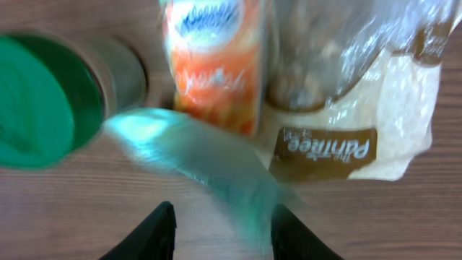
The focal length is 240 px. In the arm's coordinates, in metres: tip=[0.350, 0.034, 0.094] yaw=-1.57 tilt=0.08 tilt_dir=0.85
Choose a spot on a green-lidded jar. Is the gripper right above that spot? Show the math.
Green-lidded jar: at (73, 79)
Going straight down, the gripper lands at: (237, 127)
Offset right in the image ≈ -0.073 m
Offset up in the image ≈ 0.049 m
Image right, in the arm's axes = (cos(yaw), sin(yaw)) = (cos(-1.57), sin(-1.57)) = (0.001, -1.000)
Image up, in the arm's axes = (-sin(yaw), cos(yaw)) = (1.000, 0.001)
Move = offset right × image right + offset up × image up = -0.073 × (0.001, -1.000) + 0.049 × (1.000, 0.001) = (0.049, 0.073) m
New position = tip + move = (0.350, 0.034) + (0.049, 0.073) = (0.399, 0.107) m
Length of the move = √(0.049² + 0.073²) = 0.088 m
Lined up (within 0.02 m)? 0.088 ≥ 0.02, so no
